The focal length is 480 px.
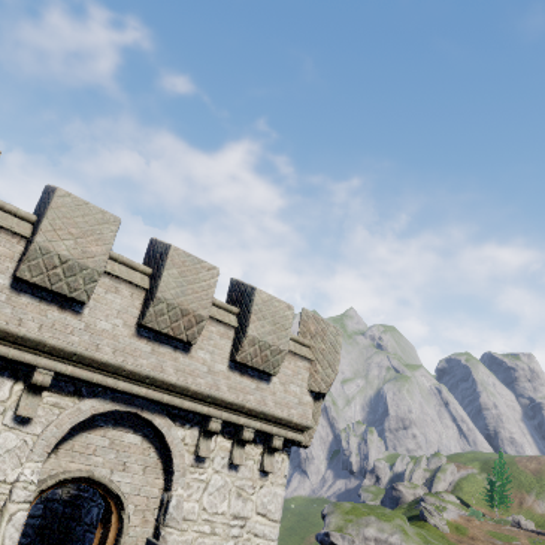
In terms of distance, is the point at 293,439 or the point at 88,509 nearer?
the point at 293,439

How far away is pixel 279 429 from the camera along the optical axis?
479 inches

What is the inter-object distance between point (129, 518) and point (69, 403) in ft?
8.89

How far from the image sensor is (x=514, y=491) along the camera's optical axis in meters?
80.2

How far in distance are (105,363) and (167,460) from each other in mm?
2811

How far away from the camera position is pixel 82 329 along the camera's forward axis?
9.09 metres

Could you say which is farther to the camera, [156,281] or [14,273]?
[156,281]

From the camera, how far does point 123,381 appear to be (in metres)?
9.63

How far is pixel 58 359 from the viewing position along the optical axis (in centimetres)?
881

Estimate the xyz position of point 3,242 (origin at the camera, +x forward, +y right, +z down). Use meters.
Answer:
(8.38, -4.83, -0.53)

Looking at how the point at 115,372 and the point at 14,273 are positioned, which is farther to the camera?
the point at 115,372

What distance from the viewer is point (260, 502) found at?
38.9 feet

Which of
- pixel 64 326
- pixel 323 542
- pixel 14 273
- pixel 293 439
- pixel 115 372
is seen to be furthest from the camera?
pixel 323 542

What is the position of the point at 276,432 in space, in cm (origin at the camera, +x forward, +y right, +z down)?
(1203, 8, 395)

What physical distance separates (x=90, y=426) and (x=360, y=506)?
55546 mm

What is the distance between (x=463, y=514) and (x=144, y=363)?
232ft

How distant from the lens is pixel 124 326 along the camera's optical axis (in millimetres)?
9687

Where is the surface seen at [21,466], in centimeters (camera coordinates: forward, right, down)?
(845, -445, 342)

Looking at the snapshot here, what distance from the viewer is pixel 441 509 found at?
211 feet

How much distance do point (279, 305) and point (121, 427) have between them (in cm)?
459

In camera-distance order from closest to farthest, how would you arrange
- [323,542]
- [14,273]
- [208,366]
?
1. [14,273]
2. [208,366]
3. [323,542]

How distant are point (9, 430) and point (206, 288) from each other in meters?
4.56

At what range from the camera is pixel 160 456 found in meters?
10.6
